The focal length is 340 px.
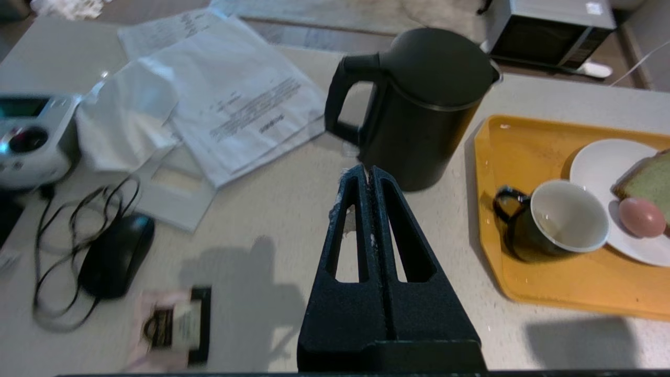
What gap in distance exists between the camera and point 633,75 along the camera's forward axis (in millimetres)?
1804

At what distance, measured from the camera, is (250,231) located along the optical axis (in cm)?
47.6

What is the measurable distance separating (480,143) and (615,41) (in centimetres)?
212.2

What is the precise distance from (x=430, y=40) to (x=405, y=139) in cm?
11.4

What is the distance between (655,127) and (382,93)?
51.9 centimetres

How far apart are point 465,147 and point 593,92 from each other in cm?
27.1

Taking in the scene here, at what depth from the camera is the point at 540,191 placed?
0.41 m

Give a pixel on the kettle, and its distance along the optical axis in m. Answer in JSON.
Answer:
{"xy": [430, 105], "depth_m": 0.354}

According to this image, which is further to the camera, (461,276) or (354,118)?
(354,118)

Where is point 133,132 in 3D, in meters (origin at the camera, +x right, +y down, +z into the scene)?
(-0.301, -0.090, 0.504)

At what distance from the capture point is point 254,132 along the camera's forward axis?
551 mm

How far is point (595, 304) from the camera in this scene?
0.44 m

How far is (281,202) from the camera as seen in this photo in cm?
49.9

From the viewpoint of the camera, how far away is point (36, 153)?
1.457ft

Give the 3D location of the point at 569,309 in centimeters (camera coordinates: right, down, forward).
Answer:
(30.8, 15.4, 43.5)

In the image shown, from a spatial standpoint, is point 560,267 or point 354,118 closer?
point 560,267

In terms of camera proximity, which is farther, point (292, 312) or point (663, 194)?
point (663, 194)

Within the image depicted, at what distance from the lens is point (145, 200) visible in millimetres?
485
